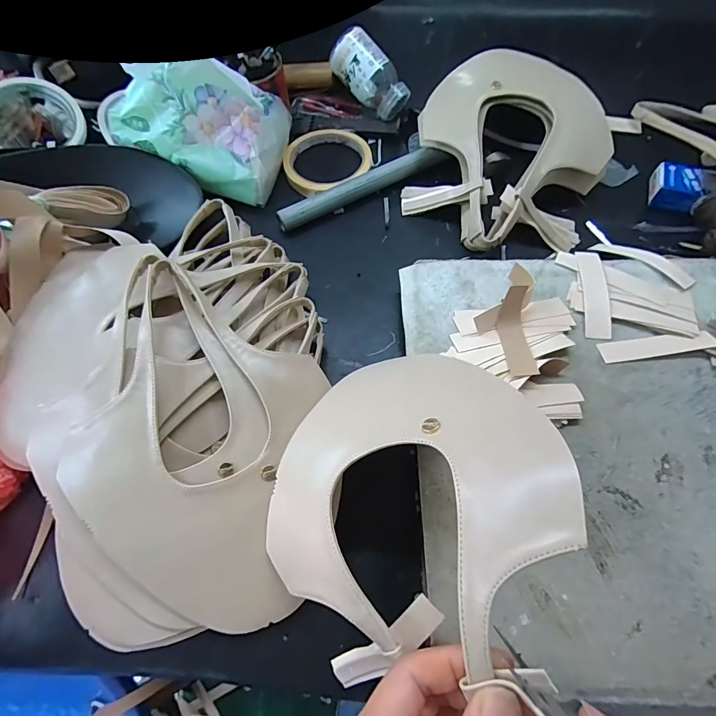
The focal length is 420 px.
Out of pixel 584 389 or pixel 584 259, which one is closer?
pixel 584 389

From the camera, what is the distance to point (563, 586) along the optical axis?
24.6 cm

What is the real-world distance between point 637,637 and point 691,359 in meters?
0.20

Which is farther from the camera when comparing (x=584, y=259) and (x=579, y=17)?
(x=579, y=17)

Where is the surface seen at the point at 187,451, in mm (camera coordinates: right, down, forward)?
(-114, 62, 279)

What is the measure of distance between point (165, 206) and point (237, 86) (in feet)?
0.43

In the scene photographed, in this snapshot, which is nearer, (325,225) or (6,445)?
(6,445)

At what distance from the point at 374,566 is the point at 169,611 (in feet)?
0.41

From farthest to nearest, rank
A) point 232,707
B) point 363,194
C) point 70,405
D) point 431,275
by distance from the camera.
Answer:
point 232,707 → point 363,194 → point 431,275 → point 70,405

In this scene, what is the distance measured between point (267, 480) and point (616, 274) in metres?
0.32

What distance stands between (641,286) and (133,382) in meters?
0.39

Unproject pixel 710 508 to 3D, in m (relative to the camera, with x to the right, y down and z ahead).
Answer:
(0.222, 0.095, 0.263)

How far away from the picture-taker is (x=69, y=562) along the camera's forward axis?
10.15 inches

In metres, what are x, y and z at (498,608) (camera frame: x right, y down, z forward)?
(0.081, 0.145, 0.241)

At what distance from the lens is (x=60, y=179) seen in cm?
40.5

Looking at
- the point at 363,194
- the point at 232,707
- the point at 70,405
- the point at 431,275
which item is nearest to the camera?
the point at 70,405

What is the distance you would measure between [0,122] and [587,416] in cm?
61.0

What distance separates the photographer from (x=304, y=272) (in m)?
0.35

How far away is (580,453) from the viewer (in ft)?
0.92

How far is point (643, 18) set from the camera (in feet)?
1.46

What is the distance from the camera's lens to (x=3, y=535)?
0.962ft

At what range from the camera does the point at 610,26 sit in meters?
0.46

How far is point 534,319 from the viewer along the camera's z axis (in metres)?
0.33
